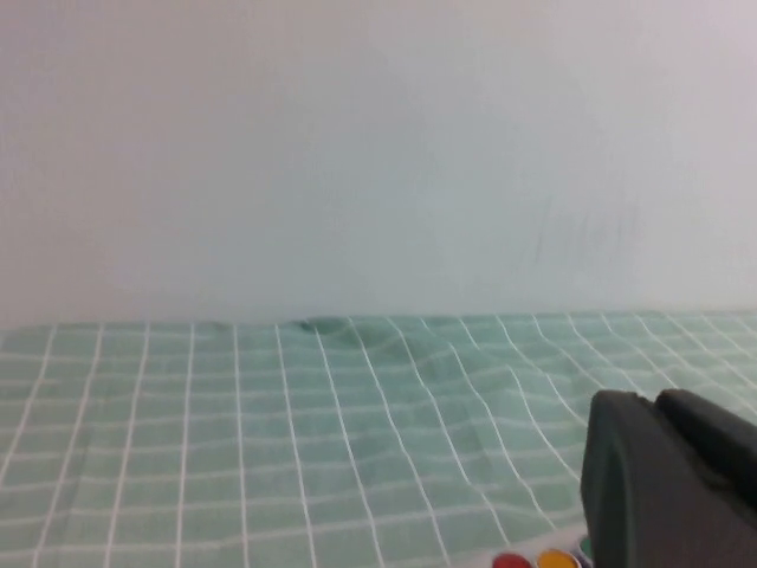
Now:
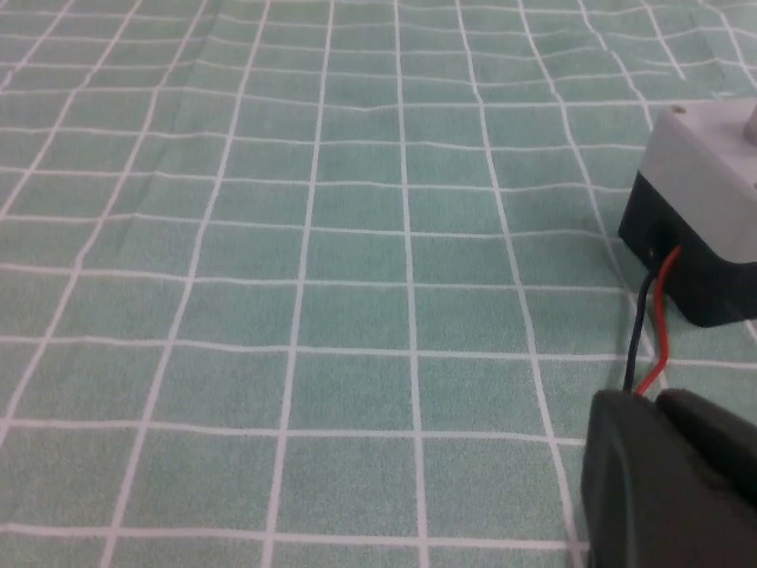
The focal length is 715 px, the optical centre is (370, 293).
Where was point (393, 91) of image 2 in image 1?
[236, 511]
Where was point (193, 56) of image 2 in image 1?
[65, 494]
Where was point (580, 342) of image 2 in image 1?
out of view
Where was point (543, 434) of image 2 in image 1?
out of view
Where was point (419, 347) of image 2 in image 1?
out of view
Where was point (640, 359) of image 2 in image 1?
out of view
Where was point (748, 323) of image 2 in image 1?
out of view
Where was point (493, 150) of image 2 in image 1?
out of view
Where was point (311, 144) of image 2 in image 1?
out of view
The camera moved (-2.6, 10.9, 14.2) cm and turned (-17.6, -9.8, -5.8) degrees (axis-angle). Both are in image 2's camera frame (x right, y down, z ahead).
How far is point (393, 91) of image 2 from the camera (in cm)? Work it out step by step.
Same point in image 1: (236, 511)
Lens distortion: small
With the camera's turn undone = (236, 511) rotated by (17.6, 9.8, 5.8) degrees = (354, 275)
Shift in y = 275 - 91 = 184 px
Pixels from centre = 275 - 293 = -18 px
Depth = (focal length * move down - pixels from centre * move ahead) / shift = (715 * 10.9 - (-18) * 14.2) / 184 = (7793.5 - (-255.6)) / 184 = 8049.1 / 184 = 43.7 cm
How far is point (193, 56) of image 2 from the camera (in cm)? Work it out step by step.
Same point in image 1: (65, 494)
Lens distortion: small
With the camera's turn undone = (65, 494) rotated by (17.6, 9.8, 5.8) degrees = (202, 242)
Shift in y = 242 - 56 = 186 px
Pixels from centre = 242 - 293 = -51 px
Depth = (focal length * move down - pixels from centre * move ahead) / shift = (715 * 10.9 - (-51) * 14.2) / 186 = (7793.5 - (-724.2)) / 186 = 8517.7 / 186 = 45.8 cm
